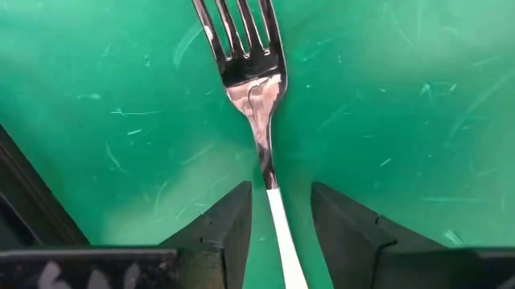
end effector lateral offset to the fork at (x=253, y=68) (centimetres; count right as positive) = -1.3
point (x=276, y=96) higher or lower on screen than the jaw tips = higher
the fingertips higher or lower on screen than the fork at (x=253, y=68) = lower
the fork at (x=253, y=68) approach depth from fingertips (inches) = 0.2
